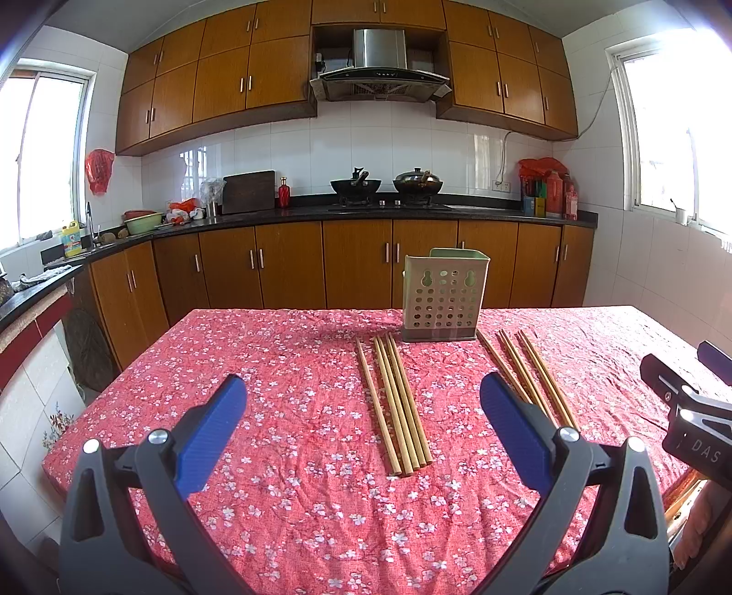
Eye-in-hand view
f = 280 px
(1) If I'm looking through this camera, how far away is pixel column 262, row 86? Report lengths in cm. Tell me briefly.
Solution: Depth: 126 centimetres.
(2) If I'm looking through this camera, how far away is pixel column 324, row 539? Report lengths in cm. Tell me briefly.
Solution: Depth: 15 centimetres.
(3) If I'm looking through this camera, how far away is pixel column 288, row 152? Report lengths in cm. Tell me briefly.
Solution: Depth: 175 centimetres.
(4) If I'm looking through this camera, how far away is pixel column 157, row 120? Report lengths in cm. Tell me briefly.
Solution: Depth: 125 centimetres.
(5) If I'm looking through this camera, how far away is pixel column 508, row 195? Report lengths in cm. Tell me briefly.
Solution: Depth: 191 centimetres.
